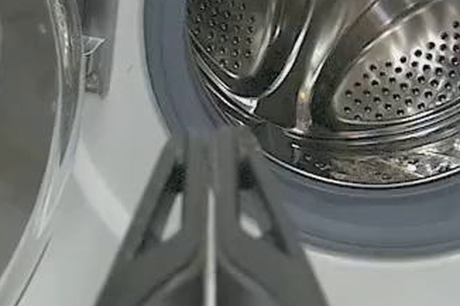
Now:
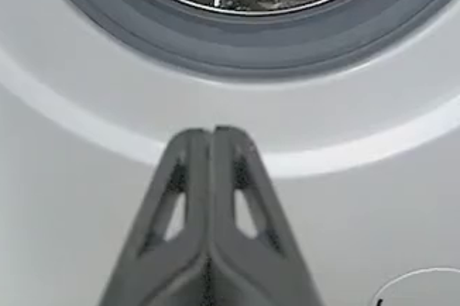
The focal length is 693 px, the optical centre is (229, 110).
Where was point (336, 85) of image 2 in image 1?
[427, 271]
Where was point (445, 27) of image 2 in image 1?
out of view
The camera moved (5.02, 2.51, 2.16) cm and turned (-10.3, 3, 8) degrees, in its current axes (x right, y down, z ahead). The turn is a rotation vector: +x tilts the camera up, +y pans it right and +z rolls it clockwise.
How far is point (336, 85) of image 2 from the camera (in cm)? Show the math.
Same point in image 1: (427, 271)
Lens distortion: small
Corrected for the turn = (427, 271) rotated by (10.3, -3, -8) degrees = (396, 117)
Parallax in x = 396 - 336 = 60 px
Pixels from centre = 396 - 229 = 167 px
Depth = (focal length * move right - pixels from centre * move ahead) / parallax = (693 * 5.02 - 167 * 2.16) / 60 = (3478.86 - 360.72) / 60 = 3118.14 / 60 = 52.0 cm
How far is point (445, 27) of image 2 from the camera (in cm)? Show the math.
Same point in image 1: out of view, so can't triangulate
Depth by eye ≈ 48.8 cm
